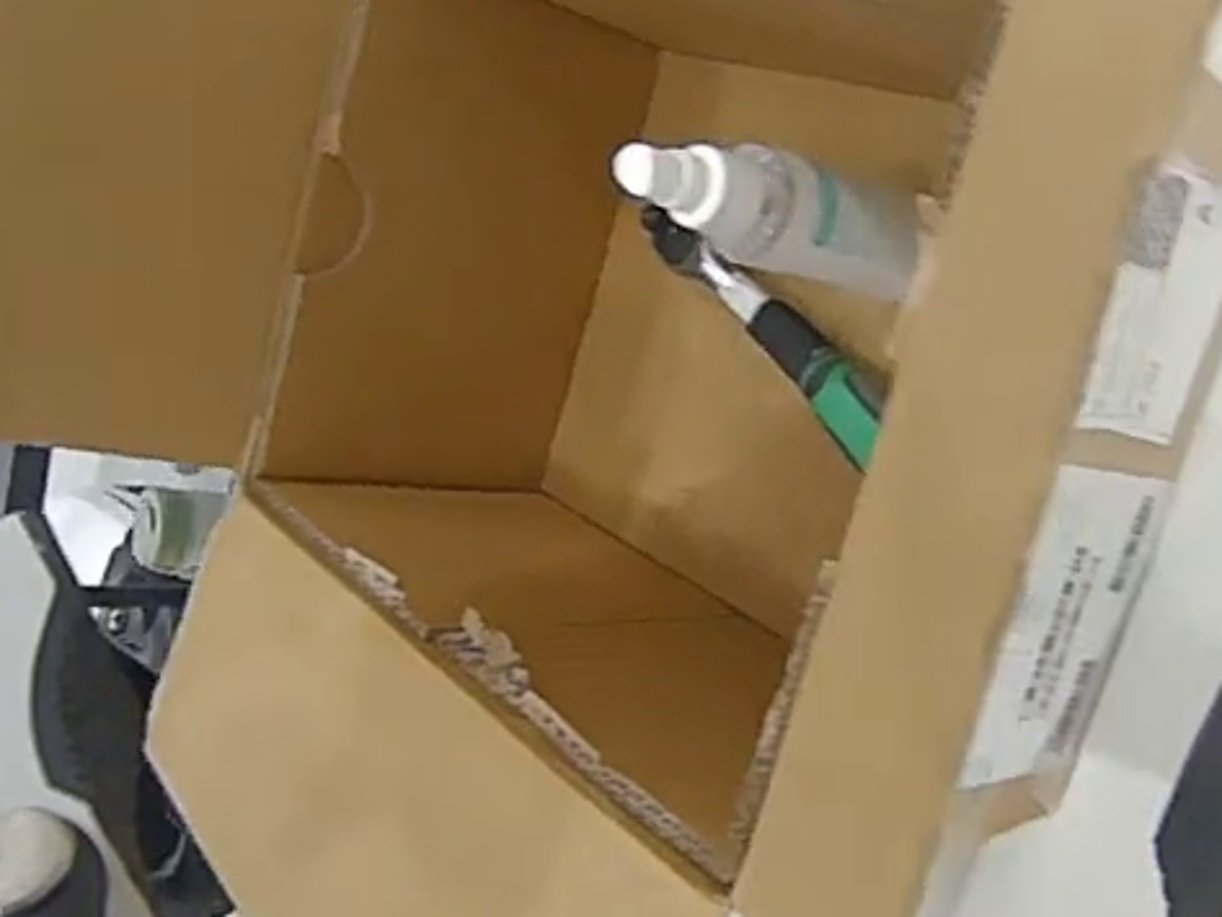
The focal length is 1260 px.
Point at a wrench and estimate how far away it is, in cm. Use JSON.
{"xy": [809, 373], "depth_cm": 47.0}
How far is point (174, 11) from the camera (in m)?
0.443
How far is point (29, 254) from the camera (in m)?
0.448
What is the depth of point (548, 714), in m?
0.374
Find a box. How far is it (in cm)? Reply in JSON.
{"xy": [458, 262], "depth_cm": 55.0}
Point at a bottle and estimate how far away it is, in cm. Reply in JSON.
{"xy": [771, 213], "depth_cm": 39.6}
